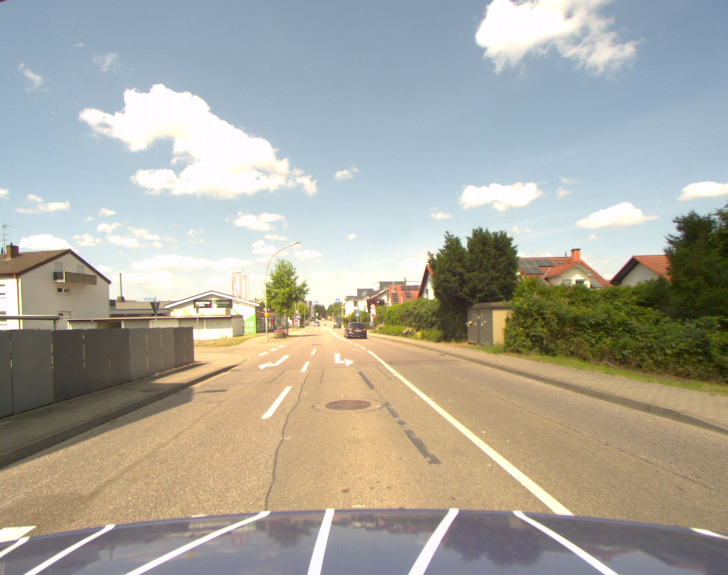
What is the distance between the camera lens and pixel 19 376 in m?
5.66

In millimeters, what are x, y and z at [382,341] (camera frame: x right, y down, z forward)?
(1354, 4384, 29553)

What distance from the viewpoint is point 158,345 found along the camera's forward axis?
1061 cm

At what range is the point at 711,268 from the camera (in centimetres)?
1506

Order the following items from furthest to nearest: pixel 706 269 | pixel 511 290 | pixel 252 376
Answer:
pixel 511 290, pixel 706 269, pixel 252 376

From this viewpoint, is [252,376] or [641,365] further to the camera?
[641,365]

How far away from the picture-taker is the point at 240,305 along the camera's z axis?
5074 cm

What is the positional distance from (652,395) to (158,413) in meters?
9.62

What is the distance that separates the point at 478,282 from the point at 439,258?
11.1 ft

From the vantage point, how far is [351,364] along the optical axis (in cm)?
1420

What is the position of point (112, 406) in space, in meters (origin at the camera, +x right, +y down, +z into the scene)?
(-5.23, 2.45, 6.94)

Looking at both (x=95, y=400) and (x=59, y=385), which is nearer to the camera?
(x=59, y=385)

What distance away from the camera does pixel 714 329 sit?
533 inches

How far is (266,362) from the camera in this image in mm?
15594

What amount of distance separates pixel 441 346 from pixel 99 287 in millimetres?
43831

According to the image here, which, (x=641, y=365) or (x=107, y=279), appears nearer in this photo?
(x=641, y=365)

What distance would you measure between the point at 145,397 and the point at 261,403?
9.39ft

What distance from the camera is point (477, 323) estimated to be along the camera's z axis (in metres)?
19.8

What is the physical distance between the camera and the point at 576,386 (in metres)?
8.51

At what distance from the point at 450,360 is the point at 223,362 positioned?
9.70 meters

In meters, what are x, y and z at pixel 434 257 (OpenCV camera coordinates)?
(4.09, -1.72, 22.68)

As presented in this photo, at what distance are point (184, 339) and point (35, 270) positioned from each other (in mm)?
36411

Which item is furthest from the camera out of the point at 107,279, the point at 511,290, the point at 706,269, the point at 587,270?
the point at 107,279
